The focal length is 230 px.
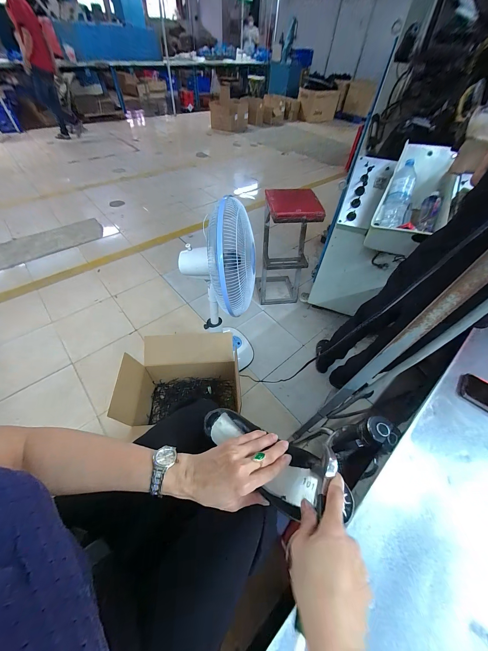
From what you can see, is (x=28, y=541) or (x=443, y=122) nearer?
(x=28, y=541)

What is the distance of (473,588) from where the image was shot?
351 millimetres

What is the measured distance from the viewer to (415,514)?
0.405m

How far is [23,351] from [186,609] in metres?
1.692

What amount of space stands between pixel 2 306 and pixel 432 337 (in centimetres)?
242.6

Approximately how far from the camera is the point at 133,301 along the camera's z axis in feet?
5.778

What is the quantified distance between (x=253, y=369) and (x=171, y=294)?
0.903 metres

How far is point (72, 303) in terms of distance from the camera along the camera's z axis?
1.704m

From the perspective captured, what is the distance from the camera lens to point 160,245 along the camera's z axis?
7.170ft

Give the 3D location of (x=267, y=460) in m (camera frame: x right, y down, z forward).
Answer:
(0.031, 0.184, 0.313)

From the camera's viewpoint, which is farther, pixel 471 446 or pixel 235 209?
pixel 235 209

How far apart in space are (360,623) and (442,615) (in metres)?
0.302

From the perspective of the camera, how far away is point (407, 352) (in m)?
0.490

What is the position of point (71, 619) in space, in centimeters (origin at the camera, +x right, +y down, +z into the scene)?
(-10.9, 18.6, 14.5)

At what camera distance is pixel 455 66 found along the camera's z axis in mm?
855

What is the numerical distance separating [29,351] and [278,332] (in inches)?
63.23

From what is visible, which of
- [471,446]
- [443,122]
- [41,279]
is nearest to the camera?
[471,446]

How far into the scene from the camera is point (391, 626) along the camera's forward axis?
329 millimetres

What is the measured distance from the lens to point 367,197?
1082 mm

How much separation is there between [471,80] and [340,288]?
94.4cm

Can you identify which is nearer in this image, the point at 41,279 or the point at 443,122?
the point at 443,122

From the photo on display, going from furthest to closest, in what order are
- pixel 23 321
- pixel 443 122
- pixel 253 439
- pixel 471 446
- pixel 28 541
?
pixel 23 321 > pixel 443 122 > pixel 471 446 > pixel 253 439 > pixel 28 541

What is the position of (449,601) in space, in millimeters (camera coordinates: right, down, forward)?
(307, 413, 343)
